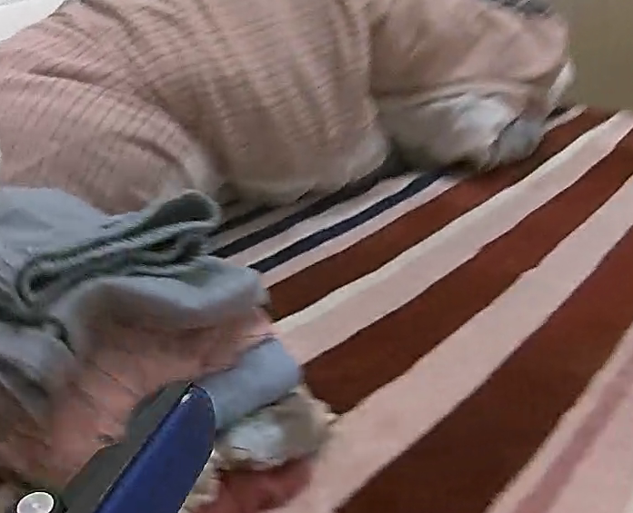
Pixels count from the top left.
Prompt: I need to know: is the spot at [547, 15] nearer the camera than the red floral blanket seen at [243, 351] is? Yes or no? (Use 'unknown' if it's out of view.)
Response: unknown

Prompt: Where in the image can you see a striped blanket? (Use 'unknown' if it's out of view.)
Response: [547, 304]

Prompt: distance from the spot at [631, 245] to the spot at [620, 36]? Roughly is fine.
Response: approx. 58 inches

